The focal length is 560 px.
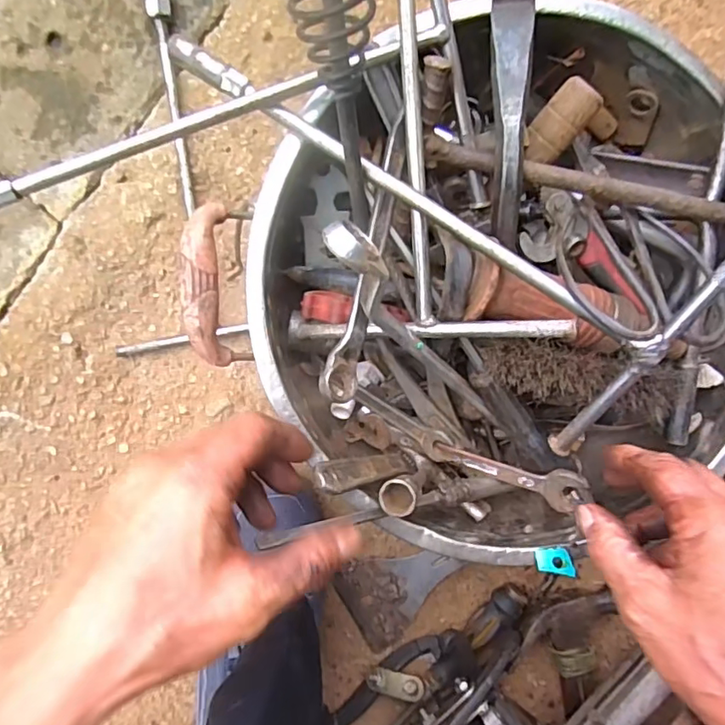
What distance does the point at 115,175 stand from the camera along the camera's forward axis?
0.455 metres

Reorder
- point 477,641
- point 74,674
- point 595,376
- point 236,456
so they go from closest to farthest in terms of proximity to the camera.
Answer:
point 74,674 < point 236,456 < point 595,376 < point 477,641

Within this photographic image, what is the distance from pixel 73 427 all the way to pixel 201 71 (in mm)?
309

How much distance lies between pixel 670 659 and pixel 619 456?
10.1cm

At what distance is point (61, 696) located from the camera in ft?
0.664

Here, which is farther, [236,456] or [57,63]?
[57,63]

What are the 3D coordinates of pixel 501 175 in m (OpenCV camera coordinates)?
(0.073, -0.099, 0.297)

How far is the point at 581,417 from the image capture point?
306 millimetres

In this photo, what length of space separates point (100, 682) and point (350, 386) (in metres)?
0.166

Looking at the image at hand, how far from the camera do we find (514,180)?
0.969 feet

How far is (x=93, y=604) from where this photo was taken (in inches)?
8.46

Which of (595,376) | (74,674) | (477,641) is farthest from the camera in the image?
(477,641)

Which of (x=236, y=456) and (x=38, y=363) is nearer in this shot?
(x=236, y=456)

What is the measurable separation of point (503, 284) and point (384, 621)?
1.024 ft

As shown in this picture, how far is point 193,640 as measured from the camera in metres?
0.218

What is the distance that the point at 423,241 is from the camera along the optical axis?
0.992ft

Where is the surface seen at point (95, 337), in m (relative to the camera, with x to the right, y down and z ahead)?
(-0.219, -0.020, 0.463)

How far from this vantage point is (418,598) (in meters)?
0.462

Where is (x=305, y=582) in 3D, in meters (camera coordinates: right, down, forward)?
(-0.025, 0.096, 0.244)

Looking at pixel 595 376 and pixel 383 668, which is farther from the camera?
pixel 383 668

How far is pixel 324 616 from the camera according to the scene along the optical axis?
18.58 inches

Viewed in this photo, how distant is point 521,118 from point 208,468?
229mm

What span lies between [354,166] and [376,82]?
0.187ft
